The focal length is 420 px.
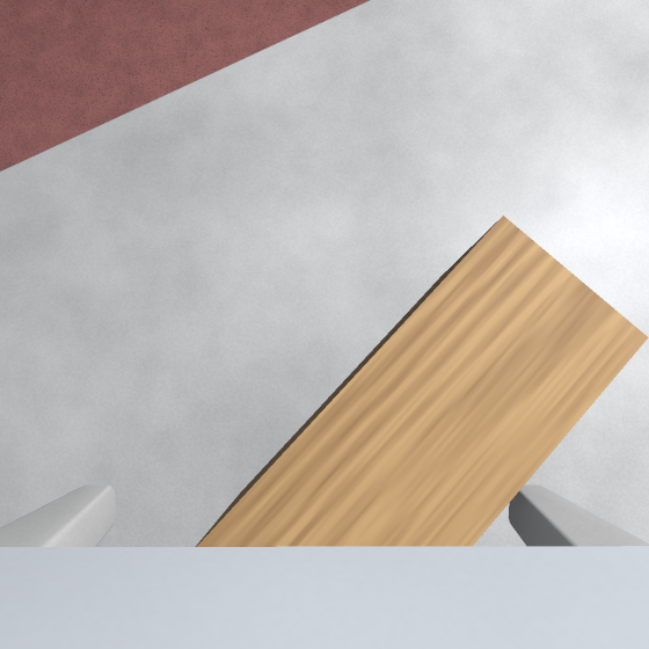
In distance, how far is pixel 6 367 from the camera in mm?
154

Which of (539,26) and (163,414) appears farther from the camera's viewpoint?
(539,26)

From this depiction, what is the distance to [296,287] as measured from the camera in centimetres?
15.7

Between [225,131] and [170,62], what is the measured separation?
4.077ft

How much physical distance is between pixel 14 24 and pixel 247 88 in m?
1.508

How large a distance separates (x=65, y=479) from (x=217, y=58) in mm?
1295

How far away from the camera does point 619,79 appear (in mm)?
168

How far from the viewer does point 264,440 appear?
0.150 m

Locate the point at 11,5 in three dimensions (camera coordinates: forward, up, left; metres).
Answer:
(1.189, 0.901, 0.884)

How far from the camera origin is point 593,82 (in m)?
0.168

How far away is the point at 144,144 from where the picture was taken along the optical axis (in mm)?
166

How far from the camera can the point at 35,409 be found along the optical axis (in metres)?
0.152

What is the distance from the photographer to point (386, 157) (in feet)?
0.539

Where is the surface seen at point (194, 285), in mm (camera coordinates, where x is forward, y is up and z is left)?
(158, 15, 49)

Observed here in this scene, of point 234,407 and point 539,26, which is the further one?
point 539,26

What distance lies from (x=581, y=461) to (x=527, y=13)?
6.99 inches
